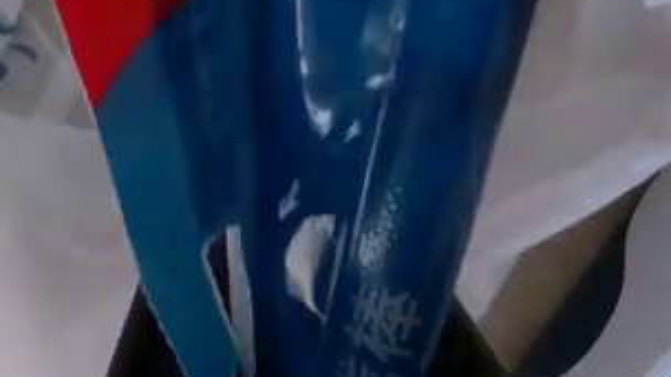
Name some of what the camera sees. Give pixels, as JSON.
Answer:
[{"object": "packet", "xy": [356, 203]}]

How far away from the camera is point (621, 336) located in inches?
7.28

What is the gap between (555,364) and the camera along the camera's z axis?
0.669ft

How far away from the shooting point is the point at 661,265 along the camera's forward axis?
18.8 centimetres

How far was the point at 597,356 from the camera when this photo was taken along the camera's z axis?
0.188 meters

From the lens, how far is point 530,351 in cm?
21.9

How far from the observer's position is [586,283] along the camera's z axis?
0.213 meters
